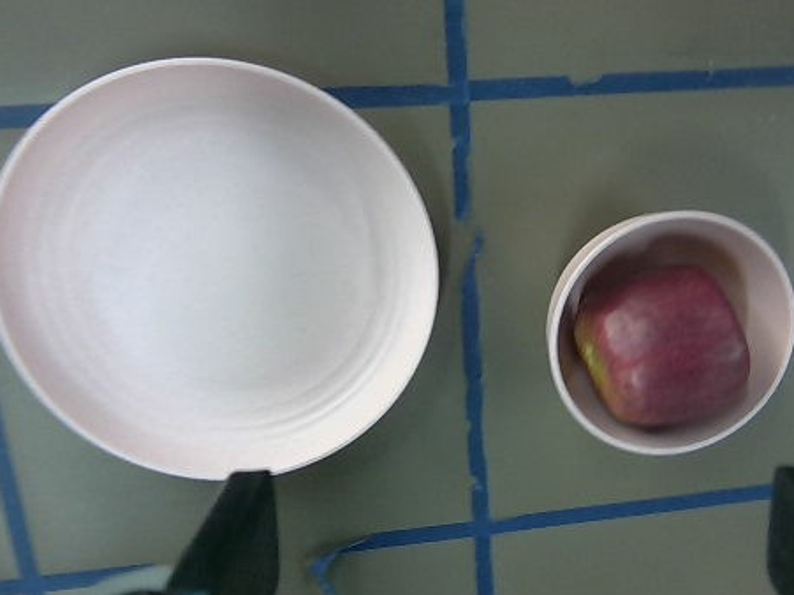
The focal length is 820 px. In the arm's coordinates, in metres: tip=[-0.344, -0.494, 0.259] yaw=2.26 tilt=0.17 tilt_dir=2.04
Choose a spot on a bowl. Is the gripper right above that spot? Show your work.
Bowl: at (719, 243)
Spot straight below the gripper: (416, 258)
Offset right in the picture ≈ 0.145 m
Offset up in the picture ≈ 0.001 m
Picture right, in the arm's axes = (cos(yaw), sin(yaw)) = (cos(2.26), sin(2.26)) = (-0.636, 0.772)
Picture up, in the arm's axes = (-sin(yaw), cos(yaw)) = (-0.772, -0.636)
Move = offset right × picture right + offset up × picture up = 0.145 × (-0.636, 0.772) + 0.001 × (-0.772, -0.636) = (-0.093, 0.111) m
Target = tip + move = (-0.344, -0.494) + (-0.093, 0.111) = (-0.437, -0.383) m
Distance to move = √((-0.093)² + 0.111²) = 0.145 m
Lined up (within 0.02 m)? 0.145 ≥ 0.02, so no
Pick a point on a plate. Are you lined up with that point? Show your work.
Plate: at (210, 268)
Spot straight below the gripper: (416, 258)
Offset right in the picture ≈ -0.095 m
Offset up in the picture ≈ -0.004 m
Picture right, in the arm's axes = (cos(yaw), sin(yaw)) = (cos(2.26), sin(2.26)) = (-0.636, 0.772)
Picture up, in the arm's axes = (-sin(yaw), cos(yaw)) = (-0.772, -0.636)
Move = offset right × picture right + offset up × picture up = -0.095 × (-0.636, 0.772) + (-0.004) × (-0.772, -0.636) = (0.064, -0.071) m
Target = tip + move = (-0.344, -0.494) + (0.064, -0.071) = (-0.280, -0.565) m
Distance to move = √(0.064² + (-0.071)²) = 0.096 m
Lined up (within 0.02 m)? 0.096 ≥ 0.02, so no
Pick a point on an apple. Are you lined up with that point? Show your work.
Apple: at (661, 338)
Spot straight below the gripper: (416, 258)
Offset right in the picture ≈ 0.106 m
Offset up in the picture ≈ -0.034 m
Picture right, in the arm's axes = (cos(yaw), sin(yaw)) = (cos(2.26), sin(2.26)) = (-0.636, 0.772)
Picture up, in the arm's axes = (-sin(yaw), cos(yaw)) = (-0.772, -0.636)
Move = offset right × picture right + offset up × picture up = 0.106 × (-0.636, 0.772) + (-0.034) × (-0.772, -0.636) = (-0.041, 0.103) m
Target = tip + move = (-0.344, -0.494) + (-0.041, 0.103) = (-0.385, -0.391) m
Distance to move = √((-0.041)² + 0.103²) = 0.111 m
Lined up (within 0.02 m)? 0.111 ≥ 0.02, so no
